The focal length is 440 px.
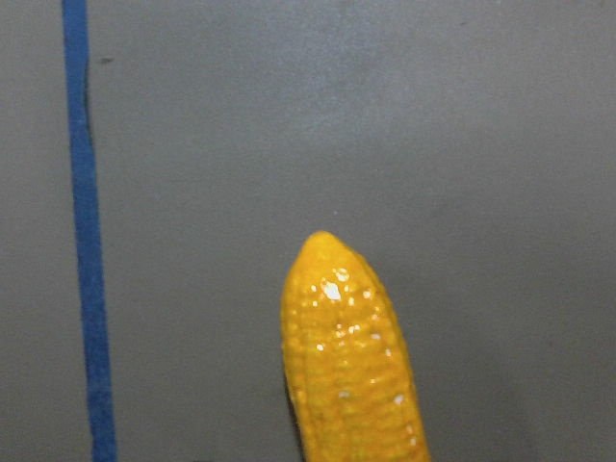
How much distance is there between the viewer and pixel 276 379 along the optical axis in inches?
6.67

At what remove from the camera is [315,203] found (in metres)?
0.172

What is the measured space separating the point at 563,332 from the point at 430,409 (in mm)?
58

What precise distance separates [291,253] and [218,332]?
41mm

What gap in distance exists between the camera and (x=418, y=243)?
17.0cm

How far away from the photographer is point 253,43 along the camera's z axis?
174 millimetres

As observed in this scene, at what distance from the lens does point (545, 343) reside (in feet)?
0.552

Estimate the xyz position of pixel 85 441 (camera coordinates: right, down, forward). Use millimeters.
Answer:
(-86, 81, 170)

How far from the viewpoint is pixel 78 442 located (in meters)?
0.170

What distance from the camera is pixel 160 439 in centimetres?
17.0

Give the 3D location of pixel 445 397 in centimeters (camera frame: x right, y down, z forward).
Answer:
(5.1, 6.4, 16.9)

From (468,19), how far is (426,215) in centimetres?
7.8

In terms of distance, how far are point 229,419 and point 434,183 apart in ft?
0.392

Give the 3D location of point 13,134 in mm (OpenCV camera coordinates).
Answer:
(-116, -38, 175)

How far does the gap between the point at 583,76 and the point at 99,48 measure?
189mm

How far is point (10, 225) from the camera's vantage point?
0.173m

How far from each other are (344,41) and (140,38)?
0.080 m

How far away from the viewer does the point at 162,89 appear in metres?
0.174
